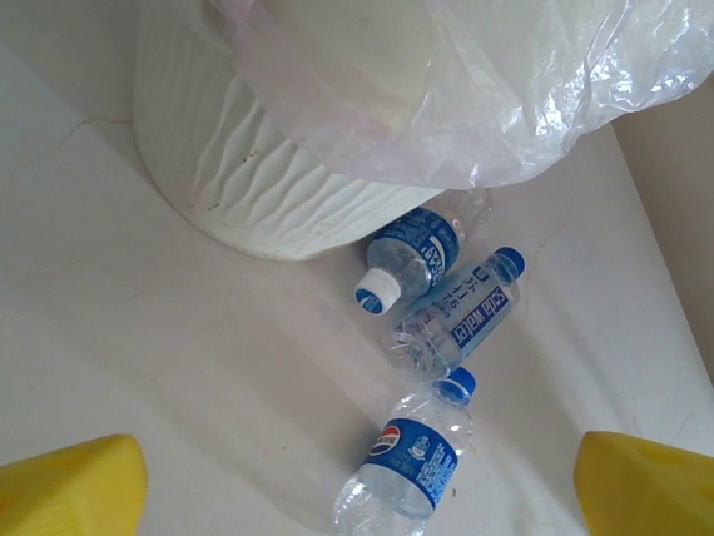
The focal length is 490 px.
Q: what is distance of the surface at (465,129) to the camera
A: The z-distance from the camera to the surface at (465,129) is 15.8cm.
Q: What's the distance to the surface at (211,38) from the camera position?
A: The camera is separated from the surface at (211,38) by 19.4cm.
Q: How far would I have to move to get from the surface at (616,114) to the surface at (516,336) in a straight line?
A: A string stretched from the surface at (616,114) to the surface at (516,336) would measure 33.0cm.
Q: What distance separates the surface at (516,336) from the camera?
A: The surface at (516,336) has a depth from the camera of 48.6cm.
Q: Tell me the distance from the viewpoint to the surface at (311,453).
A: The depth of the surface at (311,453) is 34.3cm.
